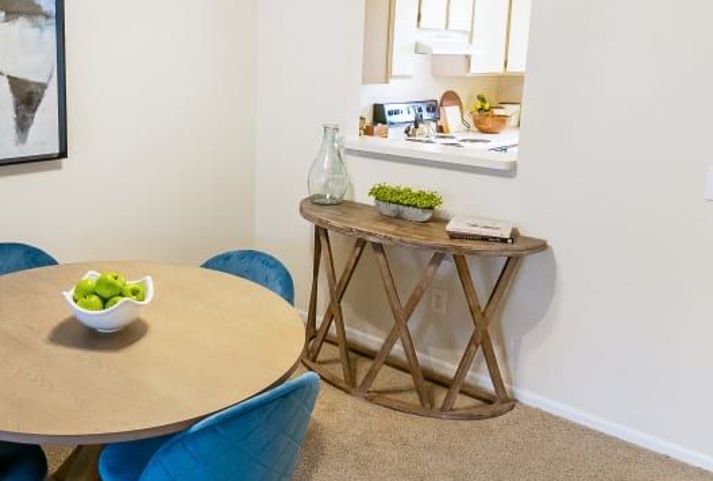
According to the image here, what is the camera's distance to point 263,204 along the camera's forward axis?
382 centimetres

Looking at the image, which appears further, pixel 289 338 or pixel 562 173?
pixel 562 173

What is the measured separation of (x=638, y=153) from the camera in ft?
8.82

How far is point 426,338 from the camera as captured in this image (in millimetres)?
3381

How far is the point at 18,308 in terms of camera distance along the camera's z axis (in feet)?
6.36

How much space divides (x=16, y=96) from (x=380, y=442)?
196 cm

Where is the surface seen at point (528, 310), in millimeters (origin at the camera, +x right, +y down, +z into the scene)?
(695, 286, 3057)

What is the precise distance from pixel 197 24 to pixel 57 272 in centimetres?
155

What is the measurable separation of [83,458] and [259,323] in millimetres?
649

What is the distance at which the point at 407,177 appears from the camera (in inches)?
129

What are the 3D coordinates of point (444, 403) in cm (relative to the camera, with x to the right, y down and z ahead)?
(35, 67, 298)

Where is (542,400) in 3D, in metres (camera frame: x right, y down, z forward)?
(0.76, 0.67, 3.11)

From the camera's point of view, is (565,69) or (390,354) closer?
(565,69)

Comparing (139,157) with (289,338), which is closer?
(289,338)

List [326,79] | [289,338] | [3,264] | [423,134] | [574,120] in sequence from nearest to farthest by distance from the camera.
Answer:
[289,338]
[3,264]
[574,120]
[326,79]
[423,134]

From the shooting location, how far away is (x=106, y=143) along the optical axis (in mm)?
2991

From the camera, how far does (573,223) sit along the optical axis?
288 cm

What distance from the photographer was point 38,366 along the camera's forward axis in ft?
5.31

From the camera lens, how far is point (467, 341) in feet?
10.7

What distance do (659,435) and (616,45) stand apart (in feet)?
4.81

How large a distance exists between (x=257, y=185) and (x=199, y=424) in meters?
2.51

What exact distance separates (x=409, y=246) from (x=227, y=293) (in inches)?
37.7

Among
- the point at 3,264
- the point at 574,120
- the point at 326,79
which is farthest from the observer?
the point at 326,79
